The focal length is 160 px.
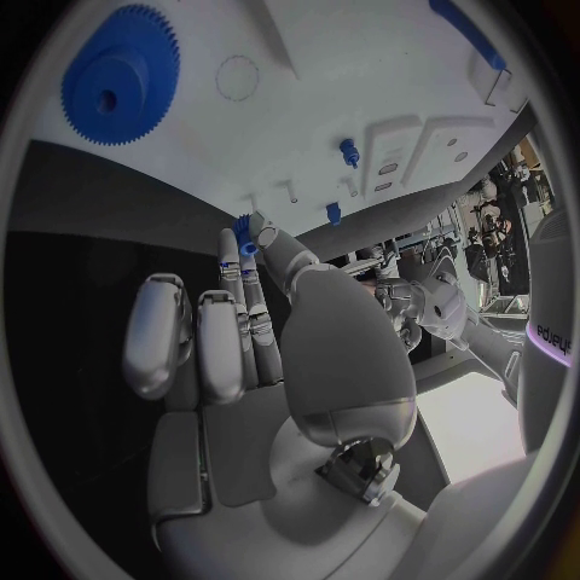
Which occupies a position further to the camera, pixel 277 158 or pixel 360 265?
pixel 360 265

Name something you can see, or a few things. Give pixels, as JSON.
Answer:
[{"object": "blue gear", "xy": [119, 75]}]

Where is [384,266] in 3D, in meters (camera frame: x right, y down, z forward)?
(0.992, -0.186, 1.438)

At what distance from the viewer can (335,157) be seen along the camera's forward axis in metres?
0.133

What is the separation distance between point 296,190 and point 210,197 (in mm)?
93

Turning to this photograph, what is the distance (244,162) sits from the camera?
0.116m

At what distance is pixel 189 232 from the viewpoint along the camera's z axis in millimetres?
198

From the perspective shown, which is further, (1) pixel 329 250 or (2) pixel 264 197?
(1) pixel 329 250

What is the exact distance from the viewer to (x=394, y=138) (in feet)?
0.331

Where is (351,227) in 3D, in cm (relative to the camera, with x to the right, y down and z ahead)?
(15.2, -11.5, 34.9)

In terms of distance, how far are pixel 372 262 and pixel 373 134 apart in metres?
1.596

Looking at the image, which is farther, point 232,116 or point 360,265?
point 360,265

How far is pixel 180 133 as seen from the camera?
0.072m

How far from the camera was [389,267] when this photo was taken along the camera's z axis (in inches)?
54.57

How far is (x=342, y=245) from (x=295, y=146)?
1.364ft

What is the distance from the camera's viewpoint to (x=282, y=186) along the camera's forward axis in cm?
16.0

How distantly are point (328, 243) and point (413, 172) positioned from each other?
28.5cm

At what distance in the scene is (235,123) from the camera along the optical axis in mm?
82
